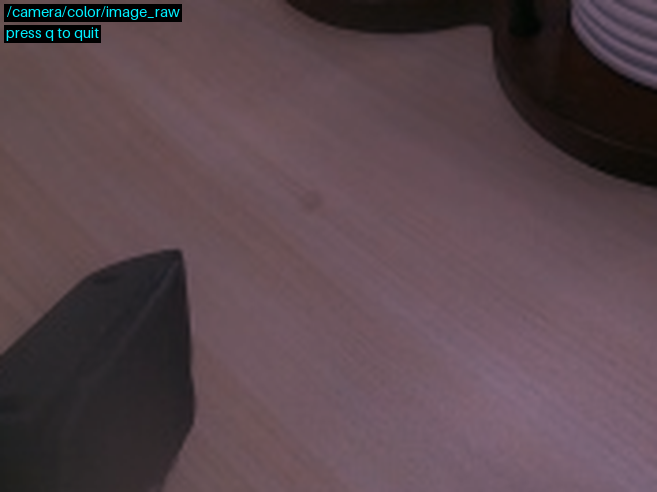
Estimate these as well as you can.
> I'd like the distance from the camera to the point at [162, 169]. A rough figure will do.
219 mm
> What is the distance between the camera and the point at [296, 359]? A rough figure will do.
172 mm
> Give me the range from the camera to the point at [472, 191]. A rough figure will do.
189 mm
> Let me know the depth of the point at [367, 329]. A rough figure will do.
172 mm
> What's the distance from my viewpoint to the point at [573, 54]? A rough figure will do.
193 mm
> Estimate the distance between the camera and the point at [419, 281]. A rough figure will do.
177 mm
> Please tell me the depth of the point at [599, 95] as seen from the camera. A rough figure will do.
183 mm
